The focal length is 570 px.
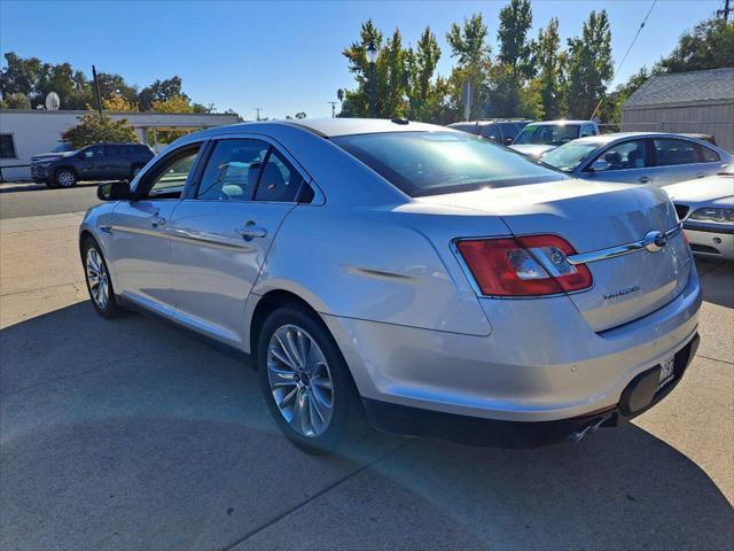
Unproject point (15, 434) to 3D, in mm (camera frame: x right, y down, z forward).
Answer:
(-1994, 901, 3223)

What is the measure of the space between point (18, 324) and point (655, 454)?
5.17 m

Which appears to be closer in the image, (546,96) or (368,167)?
(368,167)

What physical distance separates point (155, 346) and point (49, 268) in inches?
151

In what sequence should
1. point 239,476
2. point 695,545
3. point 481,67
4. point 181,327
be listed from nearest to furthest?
point 695,545 < point 239,476 < point 181,327 < point 481,67

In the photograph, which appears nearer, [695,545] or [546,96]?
[695,545]

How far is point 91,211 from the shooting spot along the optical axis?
5.13 metres

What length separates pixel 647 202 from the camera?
8.32 feet

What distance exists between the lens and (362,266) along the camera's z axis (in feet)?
7.70

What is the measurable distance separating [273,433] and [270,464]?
0.31 metres

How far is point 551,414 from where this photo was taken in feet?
6.78

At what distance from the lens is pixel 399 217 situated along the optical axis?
90.6 inches

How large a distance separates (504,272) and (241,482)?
5.32 ft

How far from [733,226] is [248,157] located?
5113mm

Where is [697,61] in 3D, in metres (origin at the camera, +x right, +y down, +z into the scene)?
(28.75, -18.59, 49.38)

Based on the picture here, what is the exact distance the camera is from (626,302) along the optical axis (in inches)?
87.8

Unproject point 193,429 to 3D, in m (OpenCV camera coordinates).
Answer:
(-0.98, 0.87, 3.20)

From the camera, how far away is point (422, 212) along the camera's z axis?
2266 millimetres

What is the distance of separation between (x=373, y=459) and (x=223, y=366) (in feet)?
5.32

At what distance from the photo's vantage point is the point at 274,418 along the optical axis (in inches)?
121

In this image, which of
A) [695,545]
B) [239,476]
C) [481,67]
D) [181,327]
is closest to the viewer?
[695,545]

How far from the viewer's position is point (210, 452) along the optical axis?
117 inches
